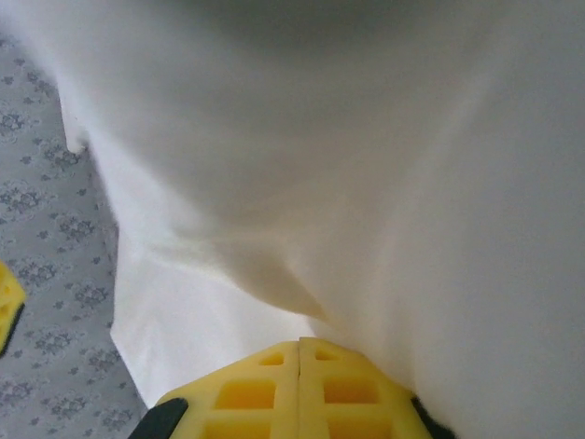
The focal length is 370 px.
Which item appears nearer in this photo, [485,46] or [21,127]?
[485,46]

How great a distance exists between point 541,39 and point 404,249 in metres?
0.045

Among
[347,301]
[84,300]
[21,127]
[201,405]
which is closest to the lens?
[201,405]

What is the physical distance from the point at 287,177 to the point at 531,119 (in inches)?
2.28

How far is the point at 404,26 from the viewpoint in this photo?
0.076 m

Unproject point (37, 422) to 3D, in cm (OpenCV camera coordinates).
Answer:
(-40.1, 32.0, 57.0)

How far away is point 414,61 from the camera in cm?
7.7

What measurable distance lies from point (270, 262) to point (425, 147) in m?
0.054

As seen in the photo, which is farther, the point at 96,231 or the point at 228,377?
the point at 96,231

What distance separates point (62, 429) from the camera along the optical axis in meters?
0.590

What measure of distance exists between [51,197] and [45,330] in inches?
8.28

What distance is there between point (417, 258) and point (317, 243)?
0.091ft

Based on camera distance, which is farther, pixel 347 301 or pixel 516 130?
pixel 347 301

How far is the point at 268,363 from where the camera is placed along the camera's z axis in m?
0.080

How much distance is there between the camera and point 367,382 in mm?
71

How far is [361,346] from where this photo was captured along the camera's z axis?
0.287ft

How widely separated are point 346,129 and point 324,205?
0.020 metres

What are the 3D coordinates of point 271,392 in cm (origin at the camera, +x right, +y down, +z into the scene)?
(-0.4, 3.4, 7.1)

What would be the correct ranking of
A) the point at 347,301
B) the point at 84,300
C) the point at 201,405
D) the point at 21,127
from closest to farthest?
the point at 201,405
the point at 347,301
the point at 21,127
the point at 84,300

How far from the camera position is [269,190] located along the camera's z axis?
0.106m

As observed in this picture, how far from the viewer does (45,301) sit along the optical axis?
56.8 centimetres

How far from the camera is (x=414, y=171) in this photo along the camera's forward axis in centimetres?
7.9

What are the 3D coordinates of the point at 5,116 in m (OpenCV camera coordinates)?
(-0.419, -0.151, 0.529)
